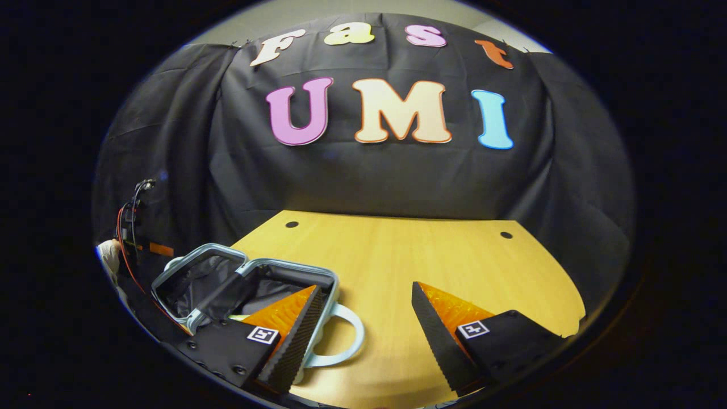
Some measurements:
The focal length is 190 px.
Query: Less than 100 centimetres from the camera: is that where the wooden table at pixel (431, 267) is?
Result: Yes
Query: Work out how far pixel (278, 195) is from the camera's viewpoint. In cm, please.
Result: 77.4 centimetres
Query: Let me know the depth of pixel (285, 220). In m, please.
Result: 0.777 metres
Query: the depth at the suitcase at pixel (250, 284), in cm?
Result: 34.0 centimetres
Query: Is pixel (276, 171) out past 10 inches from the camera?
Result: Yes
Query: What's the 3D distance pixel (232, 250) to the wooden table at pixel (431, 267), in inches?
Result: 22.3 inches
